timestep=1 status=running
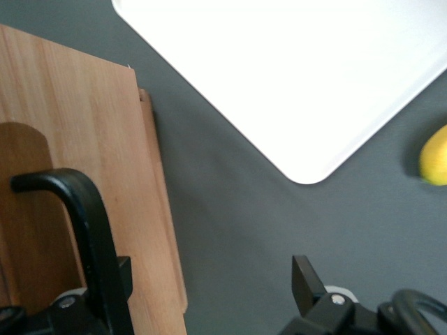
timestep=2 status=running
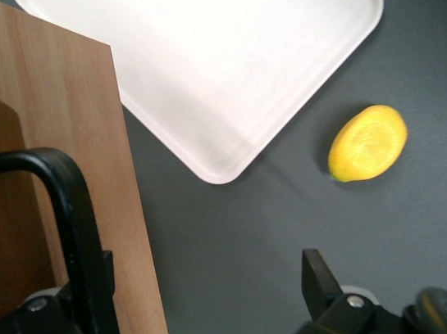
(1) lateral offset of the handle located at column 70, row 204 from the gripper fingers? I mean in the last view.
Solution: Left 4.2 cm
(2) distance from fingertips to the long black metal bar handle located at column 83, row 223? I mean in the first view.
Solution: 7.5 cm
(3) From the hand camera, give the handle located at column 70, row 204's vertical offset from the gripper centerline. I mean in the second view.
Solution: Up 4.0 cm
